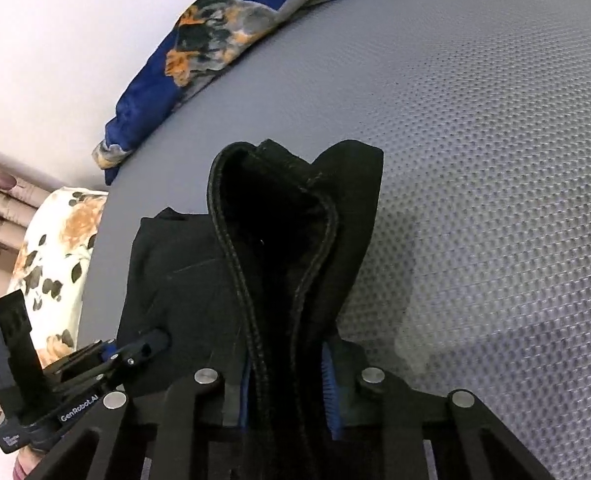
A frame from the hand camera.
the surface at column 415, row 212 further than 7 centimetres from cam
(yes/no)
yes
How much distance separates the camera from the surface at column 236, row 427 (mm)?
Its depth is about 63 millimetres.
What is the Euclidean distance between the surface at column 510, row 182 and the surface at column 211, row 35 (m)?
Estimated: 0.44 metres.
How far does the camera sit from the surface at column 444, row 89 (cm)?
Estimated at 18 centimetres.
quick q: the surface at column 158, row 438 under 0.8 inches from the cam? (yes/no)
no
